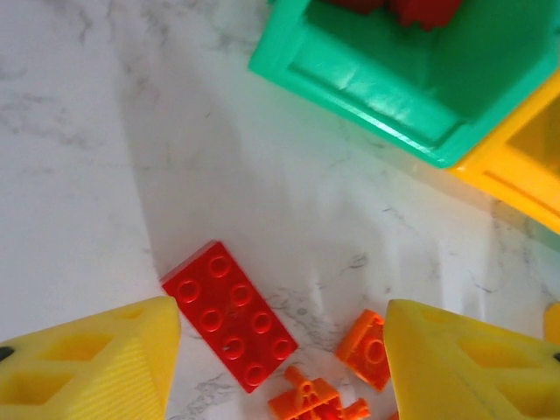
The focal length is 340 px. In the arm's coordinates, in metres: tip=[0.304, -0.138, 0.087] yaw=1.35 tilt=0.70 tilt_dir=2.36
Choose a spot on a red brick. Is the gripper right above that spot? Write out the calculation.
Red brick: at (229, 313)
Where the gripper would land: (228, 283)
Error right in the picture ≈ 0.001 m
Error up in the picture ≈ -0.012 m
Picture right, in the arm's axes = (cos(yaw), sin(yaw)) = (cos(1.35), sin(1.35)) = (0.219, 0.976)
Picture up, in the arm's axes = (-sin(yaw), cos(yaw)) = (-0.976, 0.219)
Move = error right * picture right + error up * picture up = 0.001 * (0.219, 0.976) + (-0.012) * (-0.976, 0.219) = (0.012, -0.002) m
Target = tip + move = (0.304, -0.138) + (0.012, -0.002) = (0.316, -0.140) m
Distance to move = sqrt(0.012^2 + (-0.002)^2) = 0.012 m
Lined up (within 0.02 m)? 0.012 < 0.02, so yes
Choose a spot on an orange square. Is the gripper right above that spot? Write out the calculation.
Orange square: at (367, 349)
Where the gripper would land: (228, 283)
Error right in the picture ≈ 0.079 m
Error up in the picture ≈ -0.040 m
Picture right, in the arm's axes = (cos(yaw), sin(yaw)) = (cos(1.35), sin(1.35)) = (0.219, 0.976)
Picture up, in the arm's axes = (-sin(yaw), cos(yaw)) = (-0.976, 0.219)
Move = error right * picture right + error up * picture up = 0.079 * (0.219, 0.976) + (-0.040) * (-0.976, 0.219) = (0.056, 0.068) m
Target = tip + move = (0.304, -0.138) + (0.056, 0.068) = (0.360, -0.070) m
Distance to move = sqrt(0.056^2 + 0.068^2) = 0.088 m
Lined up (within 0.02 m)? 0.088 >= 0.02, so no
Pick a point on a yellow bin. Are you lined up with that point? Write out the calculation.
Yellow bin: at (516, 167)
Where the gripper would land: (228, 283)
Error right in the picture ≈ 0.154 m
Error up in the picture ≈ 0.059 m
Picture right, in the arm's axes = (cos(yaw), sin(yaw)) = (cos(1.35), sin(1.35)) = (0.219, 0.976)
Picture up, in the arm's axes = (-sin(yaw), cos(yaw)) = (-0.976, 0.219)
Move = error right * picture right + error up * picture up = 0.154 * (0.219, 0.976) + 0.059 * (-0.976, 0.219) = (-0.024, 0.163) m
Target = tip + move = (0.304, -0.138) + (-0.024, 0.163) = (0.280, 0.025) m
Distance to move = sqrt((-0.024)^2 + 0.163^2) = 0.165 m
Lined up (within 0.02 m)? 0.165 >= 0.02, so no
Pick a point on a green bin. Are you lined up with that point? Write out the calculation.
Green bin: at (376, 87)
Where the gripper would land: (228, 283)
Error right in the picture ≈ 0.062 m
Error up in the picture ≈ 0.090 m
Picture right, in the arm's axes = (cos(yaw), sin(yaw)) = (cos(1.35), sin(1.35)) = (0.219, 0.976)
Picture up, in the arm's axes = (-sin(yaw), cos(yaw)) = (-0.976, 0.219)
Move = error right * picture right + error up * picture up = 0.062 * (0.219, 0.976) + 0.090 * (-0.976, 0.219) = (-0.074, 0.080) m
Target = tip + move = (0.304, -0.138) + (-0.074, 0.080) = (0.230, -0.058) m
Distance to move = sqrt((-0.074)^2 + 0.080^2) = 0.109 m
Lined up (within 0.02 m)? 0.109 >= 0.02, so no
